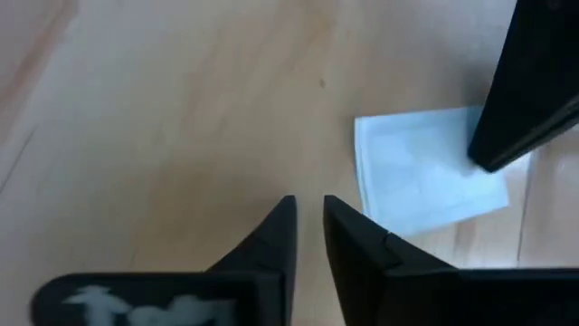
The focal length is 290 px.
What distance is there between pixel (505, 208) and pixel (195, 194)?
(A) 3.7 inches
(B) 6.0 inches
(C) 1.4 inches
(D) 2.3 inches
B
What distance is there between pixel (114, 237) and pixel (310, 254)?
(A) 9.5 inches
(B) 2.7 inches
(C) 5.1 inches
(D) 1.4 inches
B
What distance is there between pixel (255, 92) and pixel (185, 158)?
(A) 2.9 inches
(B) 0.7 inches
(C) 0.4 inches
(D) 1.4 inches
D
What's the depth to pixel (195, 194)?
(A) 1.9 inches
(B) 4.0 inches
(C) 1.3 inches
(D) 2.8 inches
B
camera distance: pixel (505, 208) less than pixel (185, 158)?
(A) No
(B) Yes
A
